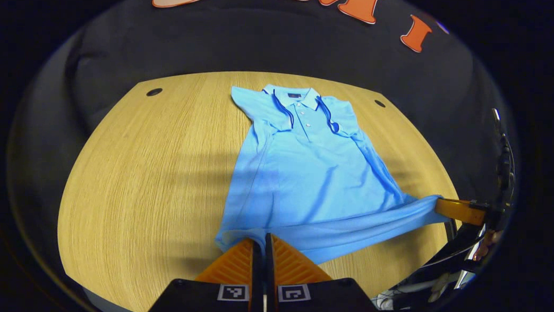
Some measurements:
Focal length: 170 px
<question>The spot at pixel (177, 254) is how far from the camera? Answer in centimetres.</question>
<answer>15.3 centimetres</answer>
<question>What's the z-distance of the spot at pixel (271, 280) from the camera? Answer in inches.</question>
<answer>2.9 inches</answer>
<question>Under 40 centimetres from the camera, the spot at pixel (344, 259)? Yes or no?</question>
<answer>yes</answer>
